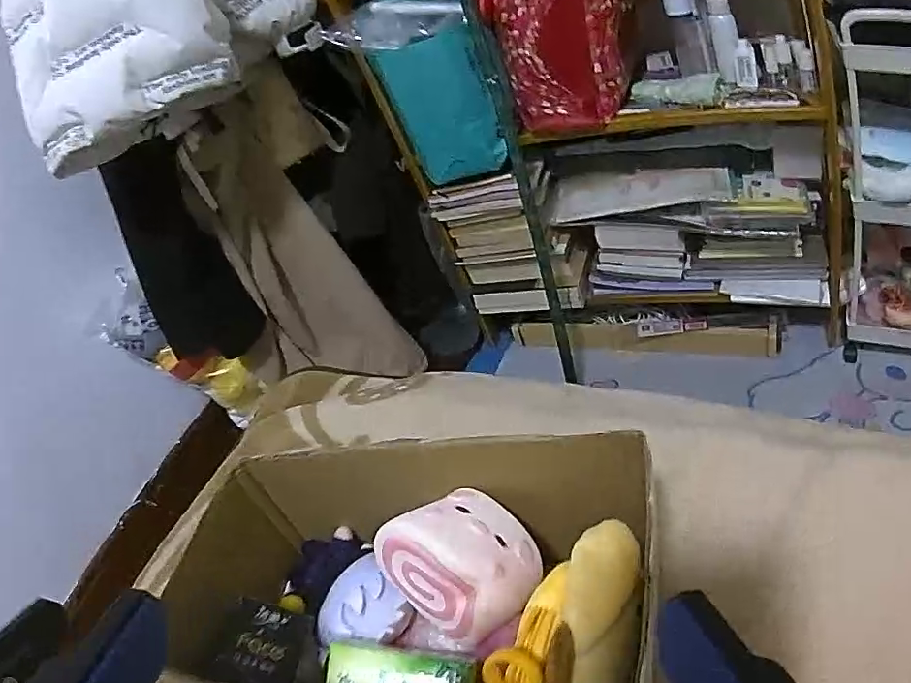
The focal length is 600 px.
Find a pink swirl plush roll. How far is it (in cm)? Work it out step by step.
Location: (463, 573)
Opposite edges: (423, 506), (504, 622)
Size in pixels = sqrt((504 - 423)^2 + (622 - 506)^2) = 141 px
Real size: about 7.0 cm
Depth = focal length * real size / size in pixels = 600 * 7.0 / 141 = 29.8 cm
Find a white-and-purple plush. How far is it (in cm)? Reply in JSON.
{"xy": [352, 606], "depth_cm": 31.3}
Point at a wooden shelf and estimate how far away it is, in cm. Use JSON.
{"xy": [706, 118], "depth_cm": 67.5}
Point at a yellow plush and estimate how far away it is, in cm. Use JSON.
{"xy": [599, 626], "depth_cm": 20.3}
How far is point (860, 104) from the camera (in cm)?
61.5
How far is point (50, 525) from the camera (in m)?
1.072
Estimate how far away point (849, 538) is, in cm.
27.7
